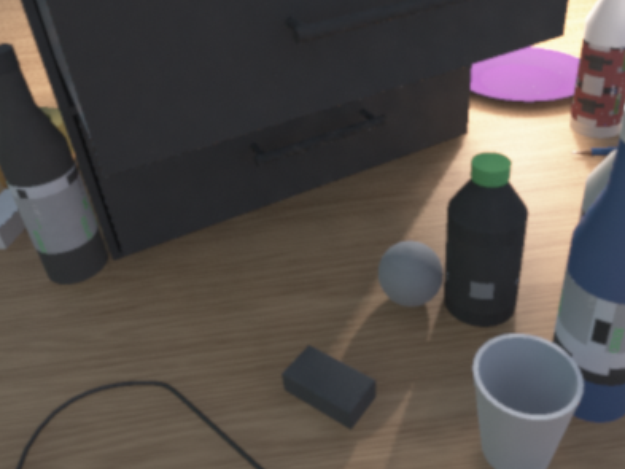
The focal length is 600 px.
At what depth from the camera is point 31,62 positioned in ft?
3.684

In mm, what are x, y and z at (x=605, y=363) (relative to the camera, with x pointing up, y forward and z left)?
(-84, 395, -192)

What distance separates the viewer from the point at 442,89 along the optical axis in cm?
69.4

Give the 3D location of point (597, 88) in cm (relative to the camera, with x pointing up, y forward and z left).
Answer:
(17.6, 69.5, -34.2)

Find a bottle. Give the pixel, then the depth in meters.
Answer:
(608, 58), 0.669 meters

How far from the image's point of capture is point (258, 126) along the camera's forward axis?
0.454 metres

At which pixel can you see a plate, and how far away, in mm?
[527, 75], 885 mm

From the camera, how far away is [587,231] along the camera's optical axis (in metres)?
0.362

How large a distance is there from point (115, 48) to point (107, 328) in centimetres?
27.4

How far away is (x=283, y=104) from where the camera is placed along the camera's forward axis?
45.4cm

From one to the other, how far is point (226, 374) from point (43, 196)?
0.229 metres

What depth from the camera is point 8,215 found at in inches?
26.15

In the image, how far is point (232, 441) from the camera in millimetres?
447

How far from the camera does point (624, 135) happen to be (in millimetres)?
321
